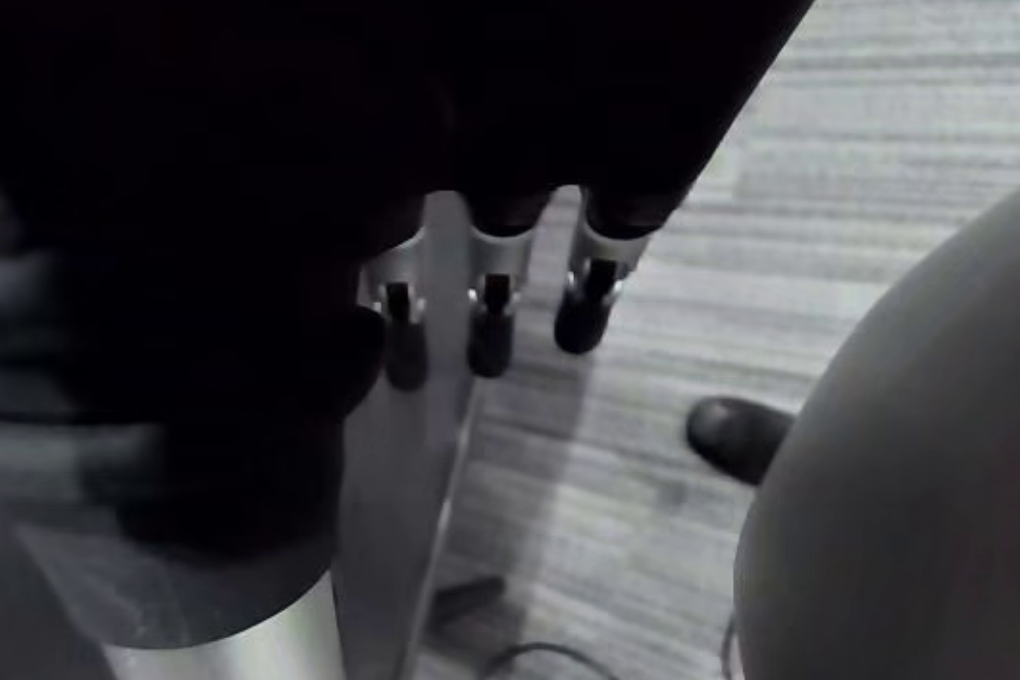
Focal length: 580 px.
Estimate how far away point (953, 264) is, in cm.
13.4
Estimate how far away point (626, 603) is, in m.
0.586
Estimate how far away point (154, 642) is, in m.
0.072
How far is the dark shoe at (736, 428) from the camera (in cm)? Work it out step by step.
Real span ≈ 7.2 cm
Opposite edges: (716, 469), (750, 400)
Span in the image = √((750 - 716)² + (469 - 400)²) = 77 px
Distance = focal length · real span / span in the image = 580 · 7.2 / 77 = 54.2 cm
